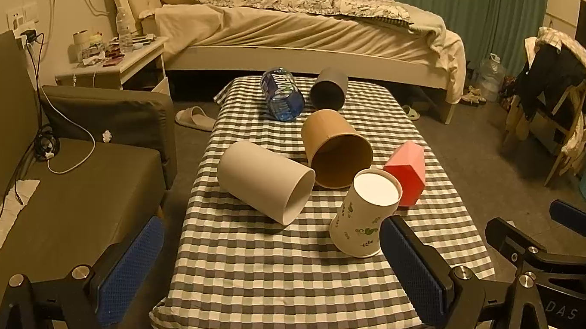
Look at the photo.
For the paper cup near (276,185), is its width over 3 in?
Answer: nope
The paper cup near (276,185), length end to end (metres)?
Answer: 0.119 m
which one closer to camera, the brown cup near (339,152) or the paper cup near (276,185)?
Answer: the paper cup
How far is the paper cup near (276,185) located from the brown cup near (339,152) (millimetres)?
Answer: 159 mm
